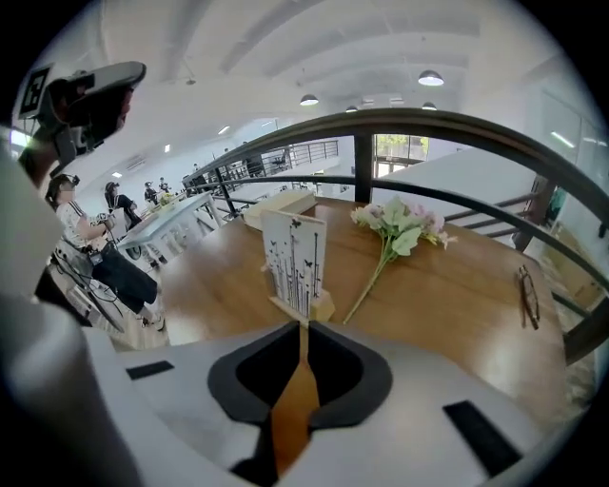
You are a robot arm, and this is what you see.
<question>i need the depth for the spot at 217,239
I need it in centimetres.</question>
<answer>Maybe 44 cm.</answer>
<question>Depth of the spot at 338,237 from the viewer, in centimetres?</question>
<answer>Looks like 32 cm.</answer>
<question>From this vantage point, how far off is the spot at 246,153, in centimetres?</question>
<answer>75 cm from the camera.</answer>
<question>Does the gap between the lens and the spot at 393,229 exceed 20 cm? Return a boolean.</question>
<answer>True</answer>
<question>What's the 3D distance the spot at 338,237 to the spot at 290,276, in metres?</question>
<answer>Roughly 0.18 m in a straight line.</answer>
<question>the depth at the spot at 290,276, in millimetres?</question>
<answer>Around 170 mm.</answer>
